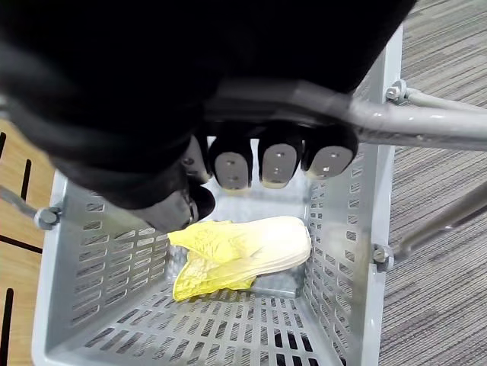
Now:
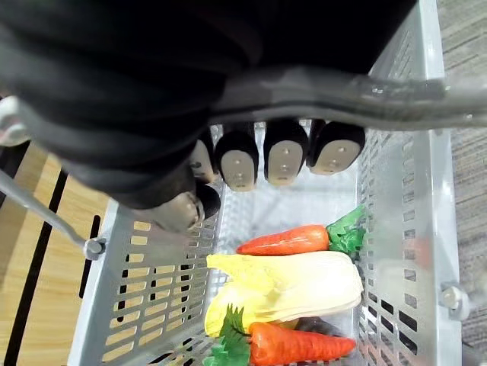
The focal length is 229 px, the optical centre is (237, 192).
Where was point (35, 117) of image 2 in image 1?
on the gripper
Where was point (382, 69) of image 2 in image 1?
hidden
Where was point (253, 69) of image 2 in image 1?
on the gripper
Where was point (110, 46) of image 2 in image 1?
on the gripper
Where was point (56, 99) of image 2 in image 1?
on the gripper
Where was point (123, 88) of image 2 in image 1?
on the gripper
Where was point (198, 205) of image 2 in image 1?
on the gripper
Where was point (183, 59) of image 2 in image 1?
on the gripper
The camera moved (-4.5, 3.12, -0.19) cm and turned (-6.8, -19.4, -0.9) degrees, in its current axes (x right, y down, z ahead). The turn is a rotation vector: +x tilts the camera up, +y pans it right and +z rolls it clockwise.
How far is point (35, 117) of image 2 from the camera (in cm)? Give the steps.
Same point in image 1: it moves with the camera, so can't triangulate
Estimated depth ≈ 4.8 cm
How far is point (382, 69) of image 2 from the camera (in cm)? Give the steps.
Same point in image 1: hidden, so can't triangulate
Estimated depth ≈ 18.1 cm
